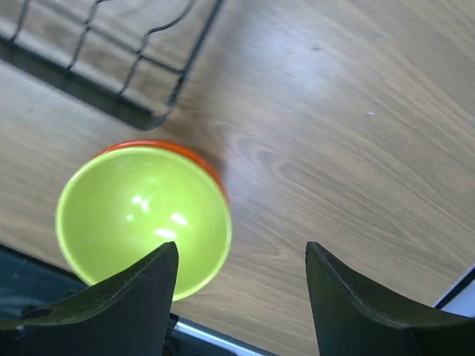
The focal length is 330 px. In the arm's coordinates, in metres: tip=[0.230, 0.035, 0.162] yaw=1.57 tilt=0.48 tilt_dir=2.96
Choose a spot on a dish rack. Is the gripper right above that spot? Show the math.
Dish rack: at (53, 61)
Going straight down, the gripper lands at: (229, 161)
Error right in the picture ~ -0.124 m
Error up in the picture ~ 0.081 m
Picture right, in the arm's axes = (cos(yaw), sin(yaw)) = (cos(1.57), sin(1.57)) = (0.001, 1.000)
Picture up, in the arm's axes = (-sin(yaw), cos(yaw)) = (-1.000, 0.001)
Move = error right * picture right + error up * picture up = -0.124 * (0.001, 1.000) + 0.081 * (-1.000, 0.001) = (-0.081, -0.124) m
Target = tip + move = (0.230, 0.035) + (-0.081, -0.124) = (0.149, -0.089) m
Length of the move = sqrt((-0.081)**2 + (-0.124)**2) = 0.148 m
Lined up (within 0.02 m)? 0.148 >= 0.02, so no
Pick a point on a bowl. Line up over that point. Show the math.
Bowl: at (137, 199)
Going straight down, the gripper lands at: (229, 161)
Error right in the picture ~ -0.071 m
Error up in the picture ~ -0.016 m
Picture right, in the arm's axes = (cos(yaw), sin(yaw)) = (cos(1.57), sin(1.57)) = (0.001, 1.000)
Picture up, in the arm's axes = (-sin(yaw), cos(yaw)) = (-1.000, 0.001)
Move = error right * picture right + error up * picture up = -0.071 * (0.001, 1.000) + (-0.016) * (-1.000, 0.001) = (0.016, -0.071) m
Target = tip + move = (0.230, 0.035) + (0.016, -0.071) = (0.246, -0.036) m
Length of the move = sqrt(0.016**2 + (-0.071)**2) = 0.073 m
Lined up already (within 0.02 m)? 0.073 >= 0.02, so no
